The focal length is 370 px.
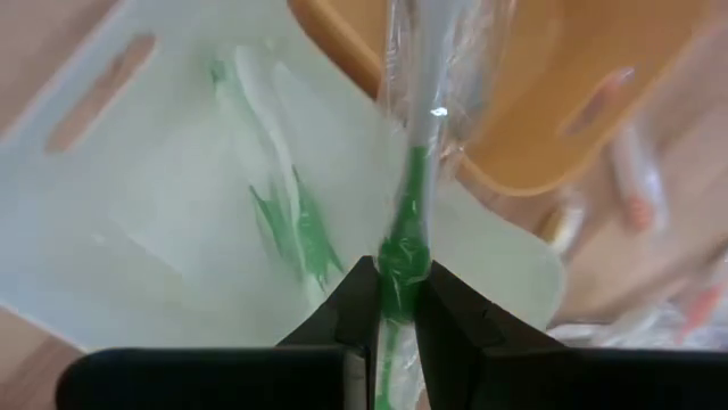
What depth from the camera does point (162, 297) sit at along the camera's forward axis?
198mm

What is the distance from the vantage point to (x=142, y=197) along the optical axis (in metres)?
0.190

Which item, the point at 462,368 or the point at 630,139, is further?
the point at 630,139

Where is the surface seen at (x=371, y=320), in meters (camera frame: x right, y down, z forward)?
(0.001, 0.020, 0.067)

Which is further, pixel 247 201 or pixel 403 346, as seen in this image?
pixel 247 201

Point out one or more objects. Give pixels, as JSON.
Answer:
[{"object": "green toothbrush", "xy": [406, 222]}]

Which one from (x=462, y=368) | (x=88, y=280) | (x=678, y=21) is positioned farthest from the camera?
(x=88, y=280)

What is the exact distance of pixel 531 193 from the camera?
151mm

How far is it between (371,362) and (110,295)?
0.612 ft

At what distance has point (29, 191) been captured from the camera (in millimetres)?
179

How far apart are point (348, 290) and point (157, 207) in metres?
0.156

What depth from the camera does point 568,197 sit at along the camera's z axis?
0.245 metres

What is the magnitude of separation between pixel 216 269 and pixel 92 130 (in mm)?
93

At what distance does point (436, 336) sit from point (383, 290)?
17 millimetres

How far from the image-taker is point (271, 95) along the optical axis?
0.194 metres

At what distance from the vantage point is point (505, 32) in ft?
0.704

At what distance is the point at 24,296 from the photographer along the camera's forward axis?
7.29 inches

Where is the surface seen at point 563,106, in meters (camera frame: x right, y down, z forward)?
(0.102, -0.053, 0.189)
